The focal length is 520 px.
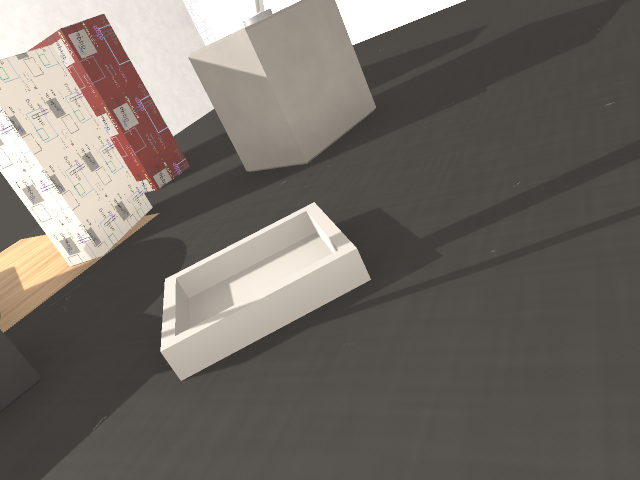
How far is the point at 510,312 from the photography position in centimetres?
18.0

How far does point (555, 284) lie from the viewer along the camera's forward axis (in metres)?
0.183

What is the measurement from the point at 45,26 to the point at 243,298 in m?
3.400

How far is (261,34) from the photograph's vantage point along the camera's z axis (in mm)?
403

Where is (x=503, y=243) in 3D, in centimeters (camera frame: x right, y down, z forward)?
(7.7, 0.1, 21.8)

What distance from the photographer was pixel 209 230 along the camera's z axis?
0.395m

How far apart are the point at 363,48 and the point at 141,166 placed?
1.634 feet

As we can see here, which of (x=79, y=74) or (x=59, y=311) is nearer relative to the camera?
(x=59, y=311)

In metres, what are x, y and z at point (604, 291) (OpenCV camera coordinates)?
(0.093, 0.017, 0.170)

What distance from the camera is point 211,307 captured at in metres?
0.272

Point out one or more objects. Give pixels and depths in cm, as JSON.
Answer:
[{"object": "tray", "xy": [249, 277], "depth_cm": 28.5}]

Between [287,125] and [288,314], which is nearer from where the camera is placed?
[288,314]

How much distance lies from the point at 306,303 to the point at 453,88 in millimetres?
299

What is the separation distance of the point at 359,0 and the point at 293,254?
82.7cm

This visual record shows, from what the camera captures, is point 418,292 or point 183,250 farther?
point 183,250

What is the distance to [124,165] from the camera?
51.1cm

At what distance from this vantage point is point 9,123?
0.403 m

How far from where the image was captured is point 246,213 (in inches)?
15.47
